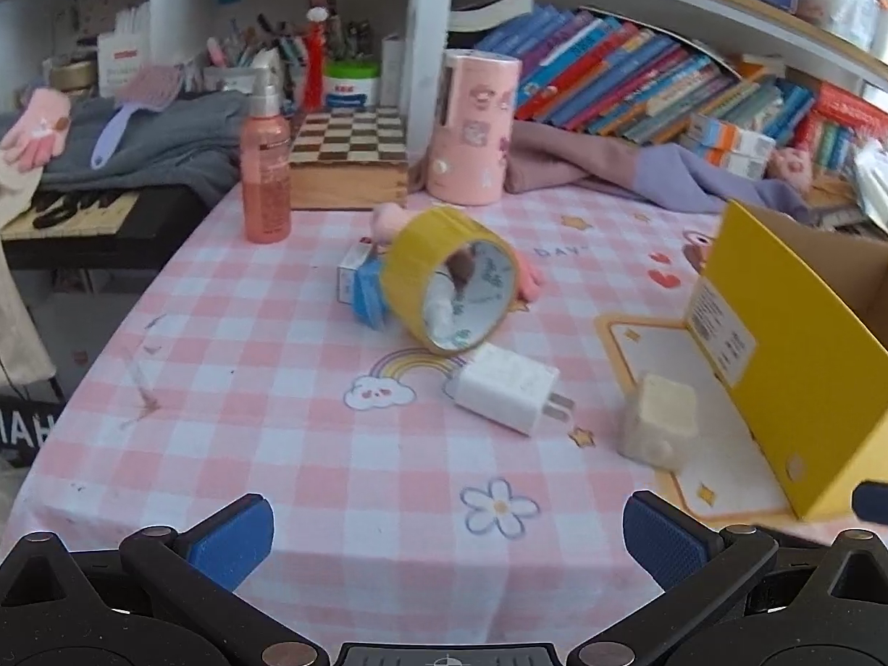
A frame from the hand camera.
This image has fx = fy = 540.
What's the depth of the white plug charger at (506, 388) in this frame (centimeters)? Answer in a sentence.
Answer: The white plug charger at (506, 388) has a depth from the camera of 30.4 cm.
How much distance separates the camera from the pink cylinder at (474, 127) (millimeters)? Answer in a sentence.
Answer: Looking through the camera, the pink cylinder at (474, 127) is about 508 mm away.
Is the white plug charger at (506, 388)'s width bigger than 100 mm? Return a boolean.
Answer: false
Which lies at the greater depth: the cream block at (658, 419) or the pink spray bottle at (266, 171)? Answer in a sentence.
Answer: Checking the cream block at (658, 419) against the pink spray bottle at (266, 171), the farther from the camera turns out to be the pink spray bottle.
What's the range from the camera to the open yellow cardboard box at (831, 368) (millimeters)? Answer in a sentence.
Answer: The z-distance from the camera to the open yellow cardboard box at (831, 368) is 258 mm.
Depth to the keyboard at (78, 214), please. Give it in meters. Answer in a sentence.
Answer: Looking through the camera, the keyboard at (78, 214) is about 0.452 m away.
